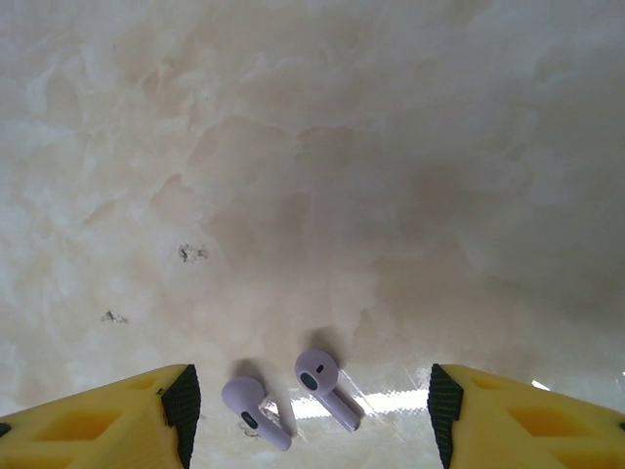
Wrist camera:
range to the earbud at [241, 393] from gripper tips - 6 cm
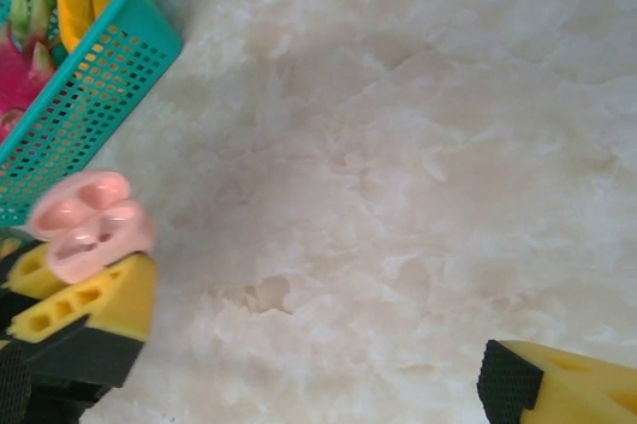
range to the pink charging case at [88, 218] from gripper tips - 15 cm
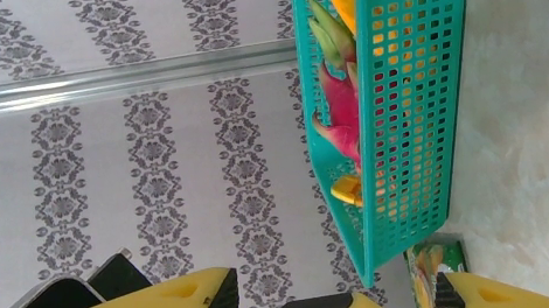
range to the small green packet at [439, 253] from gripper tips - 43 cm
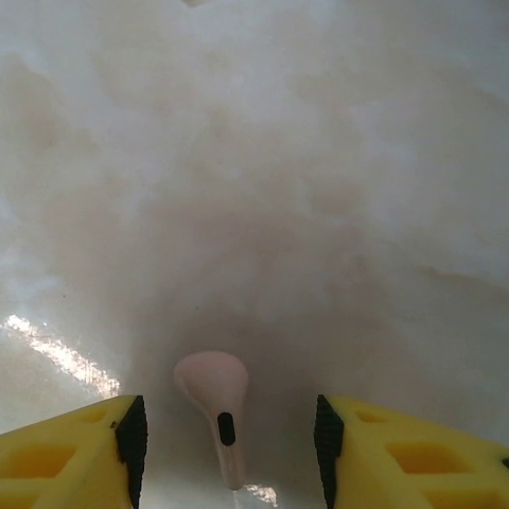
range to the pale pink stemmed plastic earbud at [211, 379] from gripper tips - 1 cm
